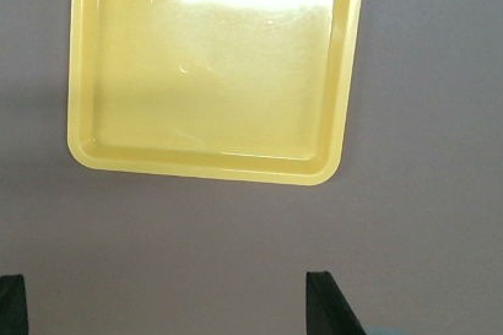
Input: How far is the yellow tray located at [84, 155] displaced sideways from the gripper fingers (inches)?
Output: left 4.9
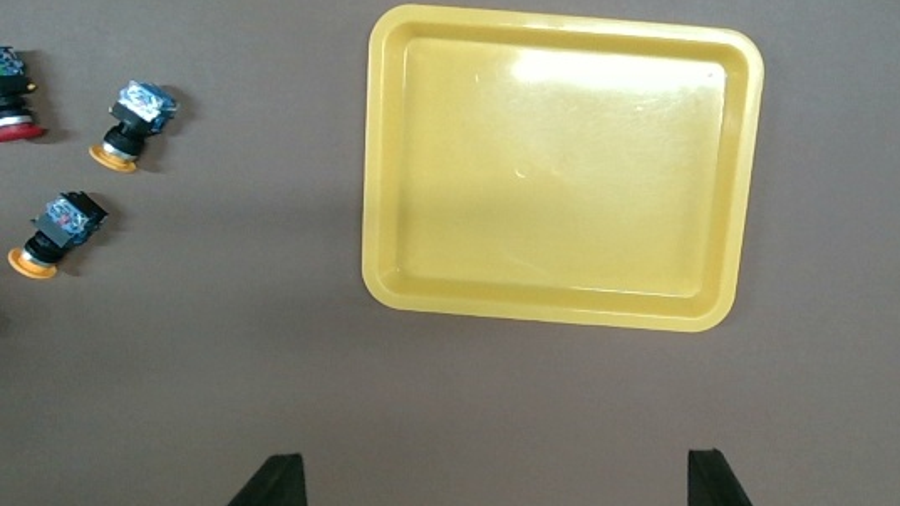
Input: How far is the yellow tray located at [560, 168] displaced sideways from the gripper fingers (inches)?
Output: right 1.3
